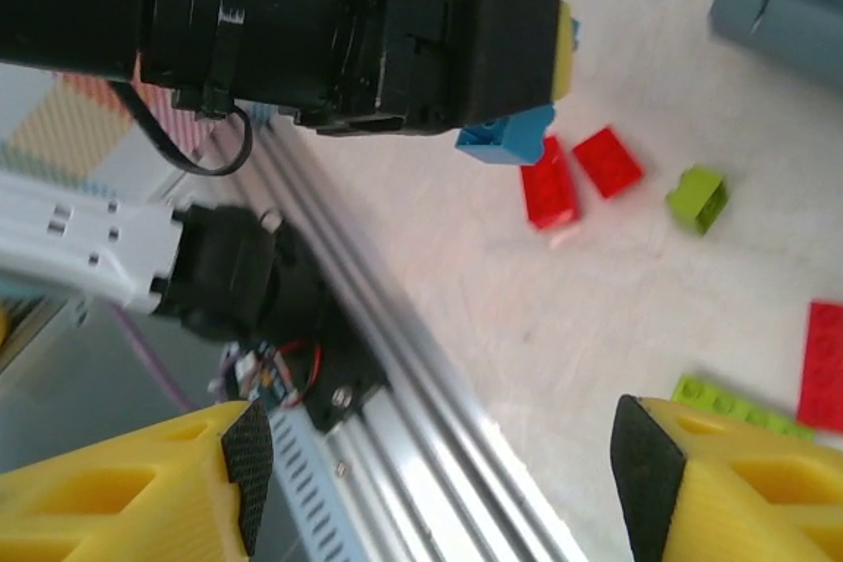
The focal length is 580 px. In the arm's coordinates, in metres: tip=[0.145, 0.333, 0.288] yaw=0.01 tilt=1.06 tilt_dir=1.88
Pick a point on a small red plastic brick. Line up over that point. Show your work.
Small red plastic brick: pixel (842, 375)
Going straight down, the gripper lands at: (680, 507)
Gap right in the image ≈ 0.089 m
Gap up in the image ≈ 0.054 m
Image right, in the arm's axes = (cos(yaw), sin(yaw)) = (cos(0.01), sin(0.01)) = (1.000, 0.010)
Image up, in the arm's axes = (-sin(yaw), cos(yaw)) = (-0.010, 1.000)
Move = gap right * image right + gap up * image up = 0.089 * (1.000, 0.010) + 0.054 * (-0.010, 1.000) = (0.088, 0.055) m
Target = tip + move = (0.145, 0.333) + (0.088, 0.055) = (0.233, 0.388) m
Length of the move = sqrt(0.088^2 + 0.055^2) = 0.104 m
Lined up already (within 0.02 m)? 0.104 >= 0.02, so no
